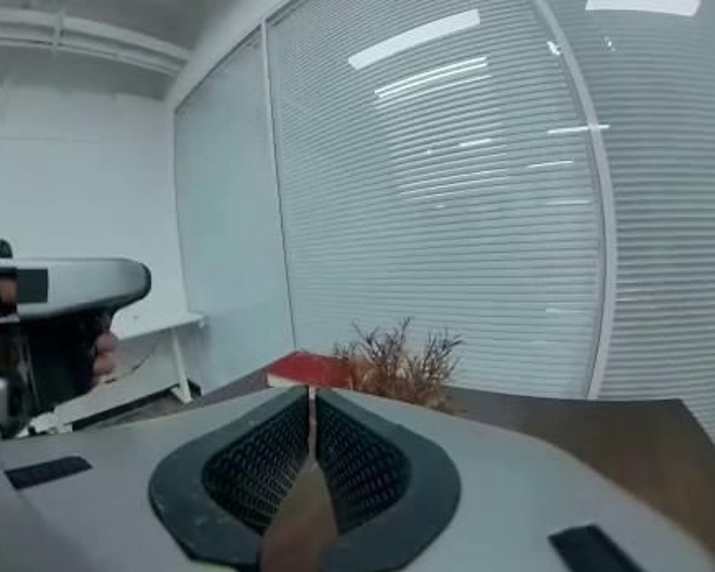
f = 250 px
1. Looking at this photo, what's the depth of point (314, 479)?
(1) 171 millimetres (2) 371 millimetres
2
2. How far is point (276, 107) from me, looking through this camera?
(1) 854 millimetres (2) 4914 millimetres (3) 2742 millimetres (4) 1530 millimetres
1
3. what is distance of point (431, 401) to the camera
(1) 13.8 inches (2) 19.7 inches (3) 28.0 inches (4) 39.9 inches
1
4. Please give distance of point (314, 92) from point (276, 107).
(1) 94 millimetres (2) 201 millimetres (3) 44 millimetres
2
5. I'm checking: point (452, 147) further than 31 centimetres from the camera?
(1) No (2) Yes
2
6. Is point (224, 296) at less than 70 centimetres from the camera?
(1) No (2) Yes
1
